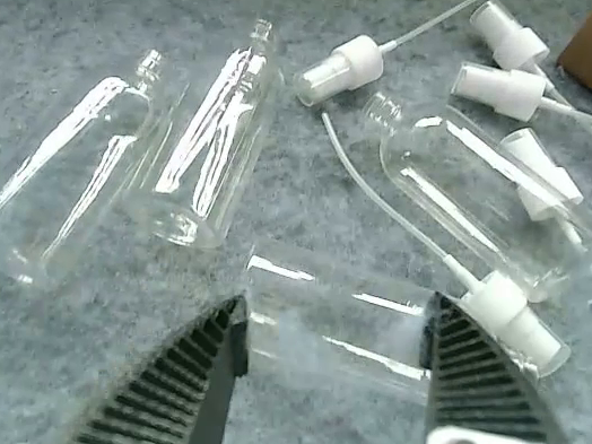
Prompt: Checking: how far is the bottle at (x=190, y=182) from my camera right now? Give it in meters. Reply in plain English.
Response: From the lens, the bottle at (x=190, y=182) is about 0.202 m away.

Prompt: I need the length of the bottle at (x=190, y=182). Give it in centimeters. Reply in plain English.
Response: The physical length of the bottle at (x=190, y=182) comes to roughly 9.2 cm.

